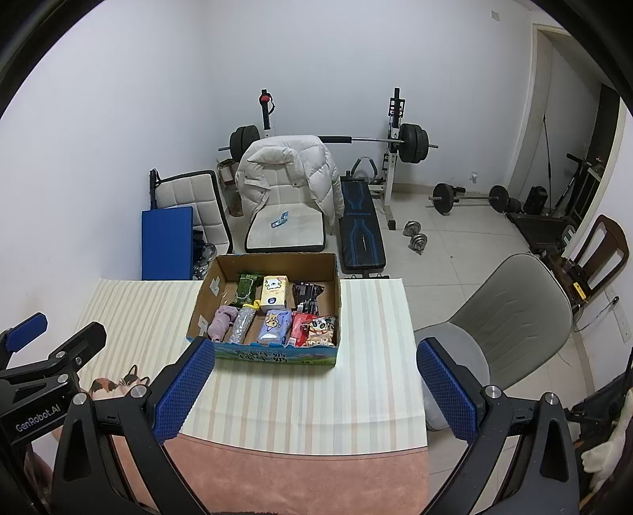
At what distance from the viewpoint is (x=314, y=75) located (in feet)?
4.436

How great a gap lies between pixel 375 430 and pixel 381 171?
6.297 ft

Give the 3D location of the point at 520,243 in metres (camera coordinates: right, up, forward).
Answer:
(1.869, 0.237, 1.657)

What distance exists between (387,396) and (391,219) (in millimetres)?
1564

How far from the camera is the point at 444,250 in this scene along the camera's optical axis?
1.623 metres

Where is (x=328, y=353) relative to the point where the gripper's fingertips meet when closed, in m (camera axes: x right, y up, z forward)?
(0.020, -0.122, 0.310)

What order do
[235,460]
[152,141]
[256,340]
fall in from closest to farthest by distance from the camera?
[235,460] < [256,340] < [152,141]

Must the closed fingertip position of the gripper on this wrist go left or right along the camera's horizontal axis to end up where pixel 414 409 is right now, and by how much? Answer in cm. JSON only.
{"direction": "right", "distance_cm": 19.8}

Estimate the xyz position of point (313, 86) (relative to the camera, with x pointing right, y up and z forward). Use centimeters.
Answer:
(-3.0, 133.6, 141.8)

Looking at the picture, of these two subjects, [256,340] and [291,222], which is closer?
[256,340]

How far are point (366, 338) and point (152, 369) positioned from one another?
0.543 metres

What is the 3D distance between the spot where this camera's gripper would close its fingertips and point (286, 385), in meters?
0.403

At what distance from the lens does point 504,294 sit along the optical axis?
0.625 m

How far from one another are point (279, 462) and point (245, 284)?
41.7 cm

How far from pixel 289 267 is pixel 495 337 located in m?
0.736

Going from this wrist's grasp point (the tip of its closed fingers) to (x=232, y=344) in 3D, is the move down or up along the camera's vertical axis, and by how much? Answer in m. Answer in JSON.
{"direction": "down", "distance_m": 0.106}

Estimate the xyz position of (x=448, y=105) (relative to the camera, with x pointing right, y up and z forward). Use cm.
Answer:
(106.2, 131.5, 142.7)

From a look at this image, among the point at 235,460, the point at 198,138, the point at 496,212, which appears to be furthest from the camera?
the point at 496,212

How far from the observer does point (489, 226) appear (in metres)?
1.802

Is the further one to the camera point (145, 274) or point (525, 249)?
point (525, 249)

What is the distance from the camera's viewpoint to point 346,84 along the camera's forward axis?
1.402 meters

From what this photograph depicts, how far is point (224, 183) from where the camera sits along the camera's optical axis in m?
1.774

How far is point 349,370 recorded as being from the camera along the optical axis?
48.7cm

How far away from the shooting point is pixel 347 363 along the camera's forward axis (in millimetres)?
497

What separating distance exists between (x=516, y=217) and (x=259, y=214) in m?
2.366

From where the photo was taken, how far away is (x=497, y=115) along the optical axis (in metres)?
1.365

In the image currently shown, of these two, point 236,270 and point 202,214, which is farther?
point 202,214
